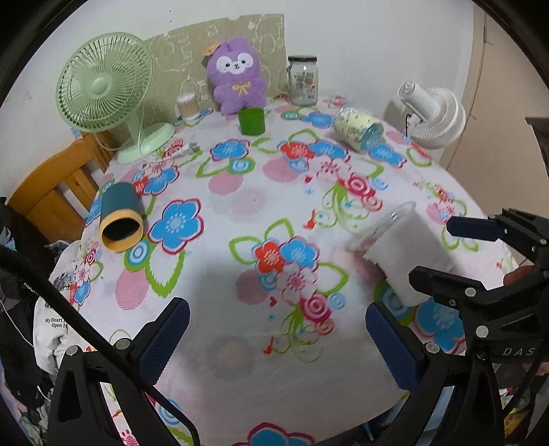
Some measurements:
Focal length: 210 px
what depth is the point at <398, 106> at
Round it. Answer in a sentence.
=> The estimated depth of the point at <398, 106> from the camera is 27 inches.
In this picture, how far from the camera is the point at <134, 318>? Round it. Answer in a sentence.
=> The point at <134, 318> lies at roughly 7 inches from the camera.
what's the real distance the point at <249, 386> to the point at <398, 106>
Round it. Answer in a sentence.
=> The distance from the point at <249, 386> to the point at <398, 106> is 42 inches.
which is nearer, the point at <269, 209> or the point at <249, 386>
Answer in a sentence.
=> Looking at the point at <269, 209> and the point at <249, 386>, what sits nearer the lens is the point at <249, 386>.
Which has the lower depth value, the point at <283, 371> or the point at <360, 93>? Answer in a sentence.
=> Weighing the point at <283, 371> against the point at <360, 93> for camera distance, the nearer is the point at <283, 371>.
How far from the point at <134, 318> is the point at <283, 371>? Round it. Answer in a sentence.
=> As the crow flies, the point at <283, 371> to the point at <134, 318> is 7 inches.
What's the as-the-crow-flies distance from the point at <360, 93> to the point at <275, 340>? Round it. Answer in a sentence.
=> The actual distance between the point at <360, 93> and the point at <275, 340> is close to 33 inches.
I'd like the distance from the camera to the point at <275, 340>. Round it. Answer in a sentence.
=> The estimated depth of the point at <275, 340> from the camera is 7 inches.
